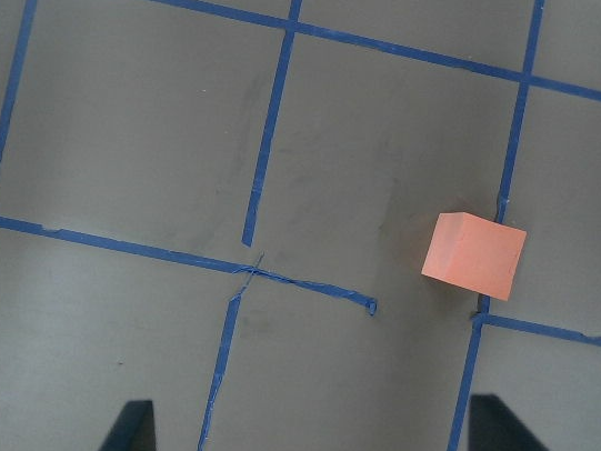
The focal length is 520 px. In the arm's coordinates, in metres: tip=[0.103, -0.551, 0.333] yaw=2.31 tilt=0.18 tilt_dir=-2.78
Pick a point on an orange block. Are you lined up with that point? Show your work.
Orange block: pixel (473, 252)
Spot straight below the gripper: (263, 306)
Error right in the picture ≈ 0.178 m
Error up in the picture ≈ 0.045 m
Picture right, in the arm's axes = (cos(yaw), sin(yaw)) = (cos(2.31), sin(2.31)) = (-0.674, 0.739)
Picture up, in the arm's axes = (-sin(yaw), cos(yaw)) = (-0.739, -0.674)
Move = error right · picture right + error up · picture up = 0.178 · (-0.674, 0.739) + 0.045 · (-0.739, -0.674) = (-0.153, 0.101) m
Target = tip + move = (0.103, -0.551) + (-0.153, 0.101) = (-0.050, -0.450) m
Length of the move = √((-0.153)² + 0.101²) = 0.183 m
Lined up (within 0.02 m)? 0.183 ≥ 0.02, so no
